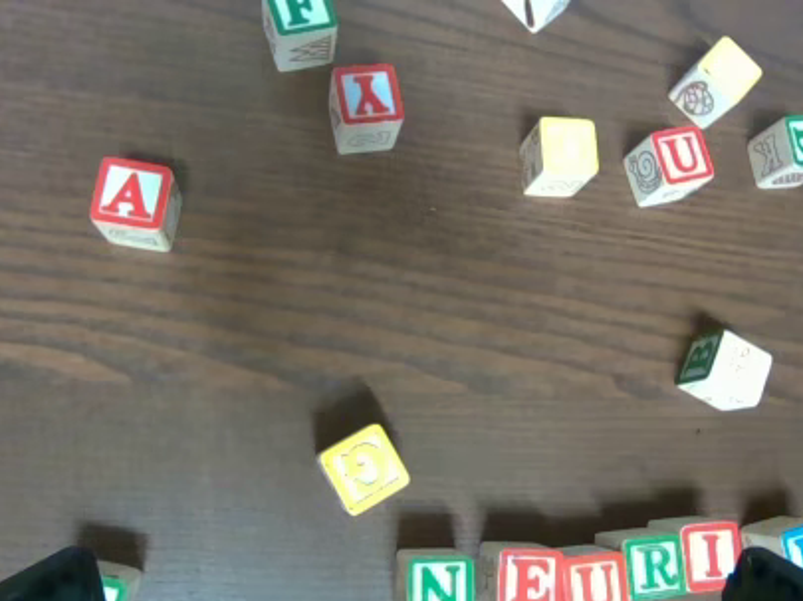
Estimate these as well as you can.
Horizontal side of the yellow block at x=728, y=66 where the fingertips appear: left
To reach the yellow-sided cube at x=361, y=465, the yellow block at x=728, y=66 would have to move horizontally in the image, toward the left.
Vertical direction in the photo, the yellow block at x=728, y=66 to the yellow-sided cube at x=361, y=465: down.
